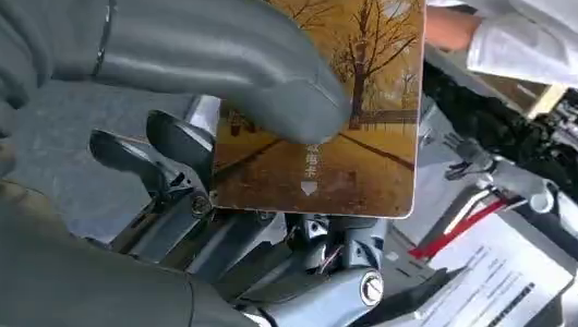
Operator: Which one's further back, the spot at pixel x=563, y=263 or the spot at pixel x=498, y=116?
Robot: the spot at pixel x=563, y=263
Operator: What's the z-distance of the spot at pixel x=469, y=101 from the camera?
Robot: approximately 2.01 m
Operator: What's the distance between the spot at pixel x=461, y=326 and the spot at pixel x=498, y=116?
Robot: approximately 5.37 m
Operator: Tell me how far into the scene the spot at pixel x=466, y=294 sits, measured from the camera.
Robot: approximately 6.37 m
